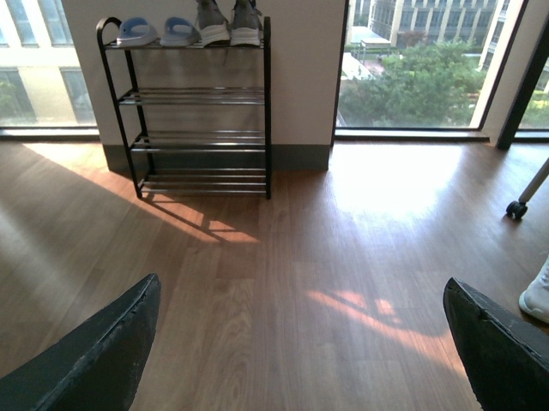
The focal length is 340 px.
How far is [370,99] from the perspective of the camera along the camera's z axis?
153.4 centimetres

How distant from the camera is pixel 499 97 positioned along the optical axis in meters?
1.50

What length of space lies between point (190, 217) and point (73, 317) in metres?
0.43

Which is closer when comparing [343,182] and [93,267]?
[93,267]

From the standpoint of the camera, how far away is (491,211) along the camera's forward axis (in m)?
1.11

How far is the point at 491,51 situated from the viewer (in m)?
1.42

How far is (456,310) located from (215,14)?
1.03 meters

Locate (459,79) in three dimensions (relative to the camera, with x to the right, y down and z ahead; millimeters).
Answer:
(806, -571, 1479)

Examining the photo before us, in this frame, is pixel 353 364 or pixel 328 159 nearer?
pixel 353 364

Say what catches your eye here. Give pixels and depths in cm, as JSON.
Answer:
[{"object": "wheeled stand leg", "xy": [525, 199], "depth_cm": 106.6}, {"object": "slides", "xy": [174, 38], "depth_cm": 95.4}]

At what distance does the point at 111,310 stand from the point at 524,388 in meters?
0.09

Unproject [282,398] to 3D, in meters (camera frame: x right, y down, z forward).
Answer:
(0.014, 0.337, 0.604)

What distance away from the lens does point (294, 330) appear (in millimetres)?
720

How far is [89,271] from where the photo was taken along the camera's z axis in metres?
0.86

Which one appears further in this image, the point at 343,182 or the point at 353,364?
the point at 343,182

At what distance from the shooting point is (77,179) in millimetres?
1286

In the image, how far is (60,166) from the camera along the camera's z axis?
137.5 cm

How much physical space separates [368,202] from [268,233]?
1.239 ft
